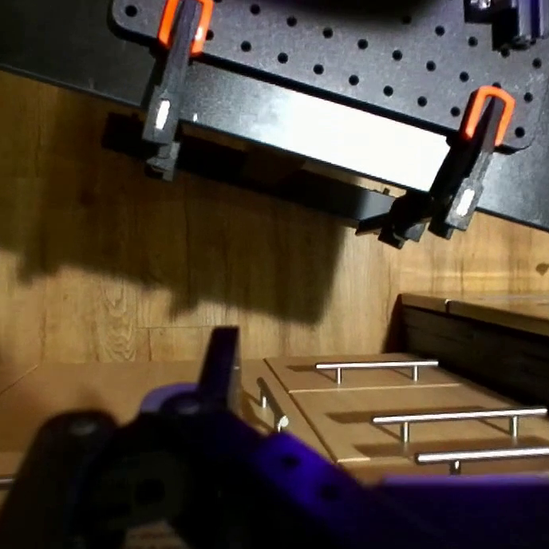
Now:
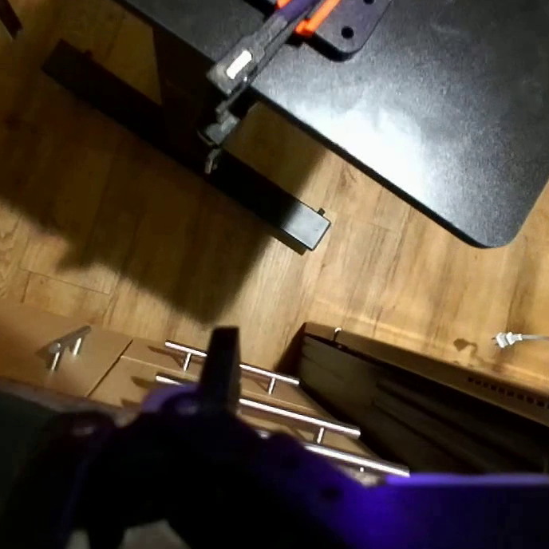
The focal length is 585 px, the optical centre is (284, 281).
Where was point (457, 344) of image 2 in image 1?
[539, 269]
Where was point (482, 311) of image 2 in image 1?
out of view
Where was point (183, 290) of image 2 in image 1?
[284, 300]
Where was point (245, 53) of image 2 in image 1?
[469, 191]
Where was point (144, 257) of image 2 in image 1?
[240, 282]
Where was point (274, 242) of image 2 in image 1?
[349, 231]
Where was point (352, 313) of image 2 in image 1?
[438, 273]
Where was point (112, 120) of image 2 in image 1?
hidden
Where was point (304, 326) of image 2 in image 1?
[399, 299]
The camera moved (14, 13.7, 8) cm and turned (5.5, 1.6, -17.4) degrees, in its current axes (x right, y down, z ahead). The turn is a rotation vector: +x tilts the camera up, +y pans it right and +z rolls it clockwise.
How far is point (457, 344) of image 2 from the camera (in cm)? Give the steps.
Same point in image 1: (539, 269)
Lens distortion: small
With the camera's turn undone = (539, 269) rotated by (-5.5, -1.6, 17.4) degrees = (506, 398)
Disparity in y = 398 - 344 = 54 px
Pixels from centre = 398 - 281 = 117 px
Depth = (focal length · move down - pixels from centre · move ahead) / disparity = (585 · 13.7 - 117 · 8) / 54 = (8014.5 - 936) / 54 = 7078.5 / 54 = 131.1 cm
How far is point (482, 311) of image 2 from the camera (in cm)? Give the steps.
Same point in image 1: out of view, so can't triangulate
Depth by eye ≈ 132.7 cm
